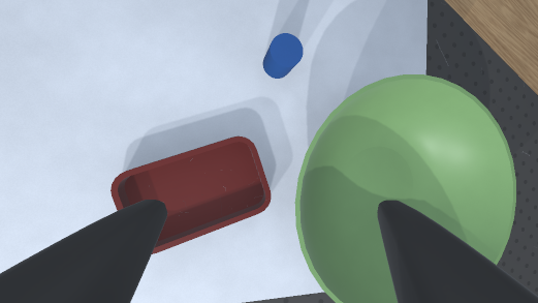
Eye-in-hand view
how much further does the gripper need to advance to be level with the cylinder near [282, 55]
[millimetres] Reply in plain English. The remaining forward travel before the fingers are even with the cylinder near [282, 55] is 117 millimetres.
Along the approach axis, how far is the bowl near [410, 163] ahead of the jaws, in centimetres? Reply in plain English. In the gripper's forward direction, the gap from the tips to the bowl near [410, 163] measures 13.7 centimetres.
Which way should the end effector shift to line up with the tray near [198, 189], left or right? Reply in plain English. Relative to my fingers, the tray near [198, 189] is on my left.
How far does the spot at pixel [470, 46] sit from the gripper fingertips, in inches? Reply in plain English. The spot at pixel [470, 46] sits 10.6 inches from the gripper's fingertips.
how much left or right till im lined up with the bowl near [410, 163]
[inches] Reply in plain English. The TCP must translate sideways to align with the bowl near [410, 163], by 4.1 inches to the right.
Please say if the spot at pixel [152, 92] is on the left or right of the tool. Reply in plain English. In the photo, the spot at pixel [152, 92] is found to the left of the gripper.
